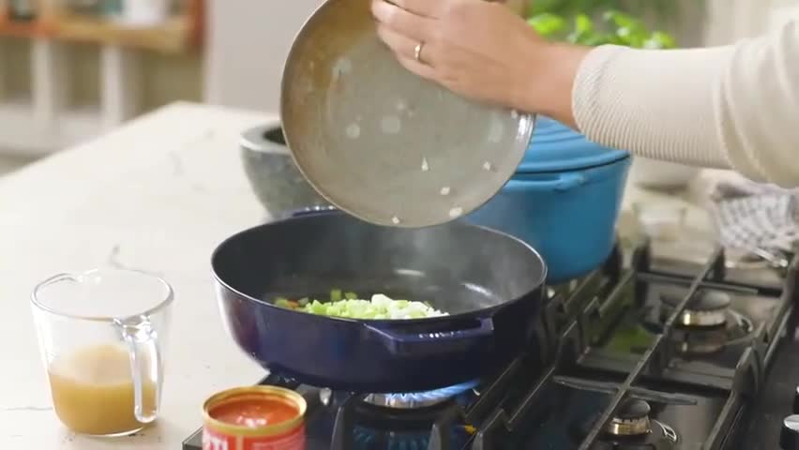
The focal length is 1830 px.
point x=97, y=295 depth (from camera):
1.62 m
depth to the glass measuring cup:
1.52 m
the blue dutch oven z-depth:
1.75 m
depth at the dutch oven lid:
1.76 m
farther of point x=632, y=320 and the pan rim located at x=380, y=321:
point x=632, y=320
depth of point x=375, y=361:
1.47 m
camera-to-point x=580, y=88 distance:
1.47 m
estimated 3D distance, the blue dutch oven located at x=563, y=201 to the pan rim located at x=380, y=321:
0.35 m
